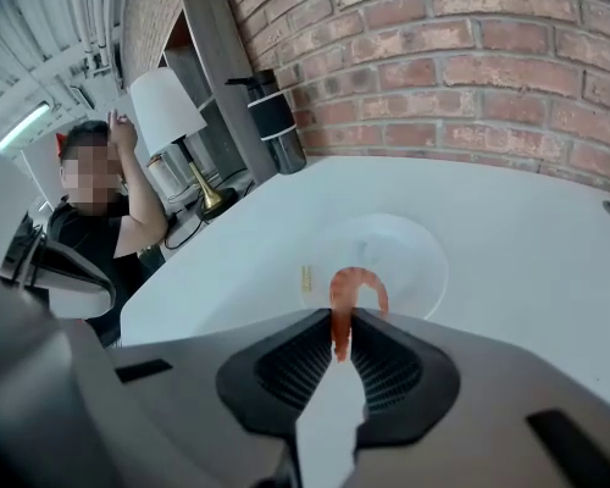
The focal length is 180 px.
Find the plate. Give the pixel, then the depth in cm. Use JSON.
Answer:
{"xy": [426, 258], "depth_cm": 15.9}

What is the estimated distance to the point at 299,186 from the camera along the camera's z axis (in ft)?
1.262

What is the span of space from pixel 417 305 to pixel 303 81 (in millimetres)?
498

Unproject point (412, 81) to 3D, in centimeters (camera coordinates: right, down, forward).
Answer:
(17.7, -28.0, 21.0)

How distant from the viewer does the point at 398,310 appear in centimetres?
14.0

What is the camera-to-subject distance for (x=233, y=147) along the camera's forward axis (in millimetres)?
663

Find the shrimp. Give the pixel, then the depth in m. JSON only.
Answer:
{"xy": [355, 288], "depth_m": 0.121}

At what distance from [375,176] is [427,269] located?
0.729ft

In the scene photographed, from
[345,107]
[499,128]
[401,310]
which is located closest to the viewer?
[401,310]

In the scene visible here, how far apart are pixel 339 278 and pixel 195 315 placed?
0.213 meters

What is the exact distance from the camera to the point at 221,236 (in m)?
0.352

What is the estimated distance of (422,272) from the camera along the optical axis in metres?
0.153

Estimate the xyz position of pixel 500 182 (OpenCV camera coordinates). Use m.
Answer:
(0.306, -0.090, 0.182)

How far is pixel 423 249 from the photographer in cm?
16.6

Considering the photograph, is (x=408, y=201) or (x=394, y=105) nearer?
(x=408, y=201)

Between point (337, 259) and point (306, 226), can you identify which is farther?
point (306, 226)

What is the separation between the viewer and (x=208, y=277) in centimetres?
27.8

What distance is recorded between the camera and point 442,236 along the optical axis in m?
0.175

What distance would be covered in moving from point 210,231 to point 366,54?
0.468 m
